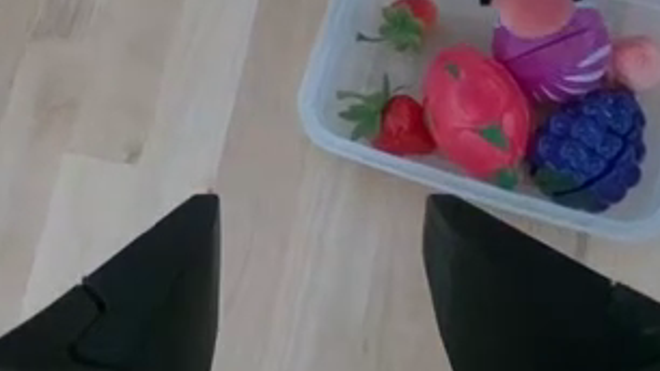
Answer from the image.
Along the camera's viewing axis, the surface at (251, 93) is 38.8 cm out.
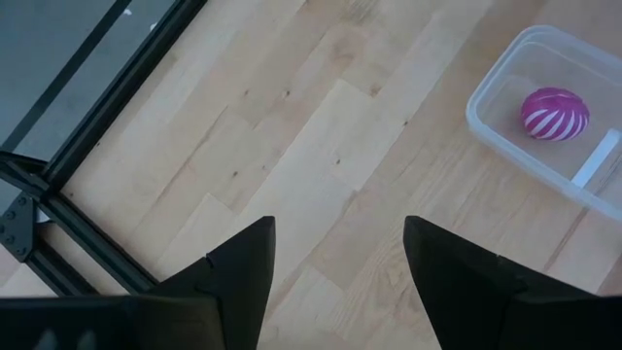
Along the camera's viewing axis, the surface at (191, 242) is 35.2 cm out.
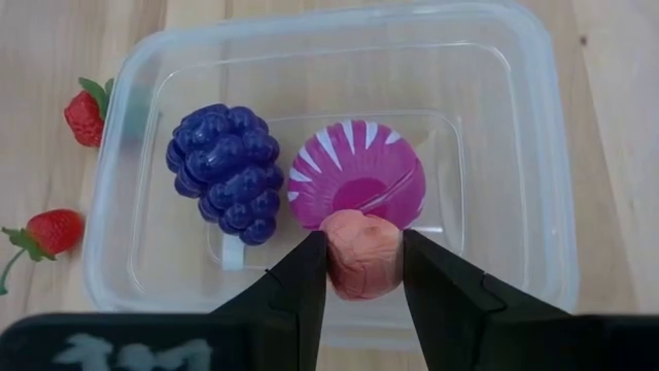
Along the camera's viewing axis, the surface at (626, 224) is 14.2 cm out.
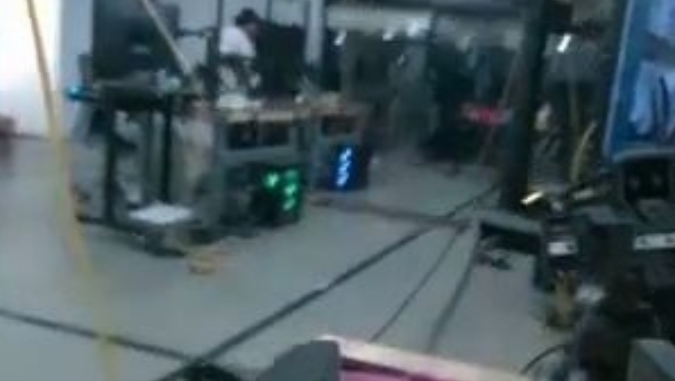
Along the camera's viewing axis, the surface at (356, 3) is 481.1 cm out.
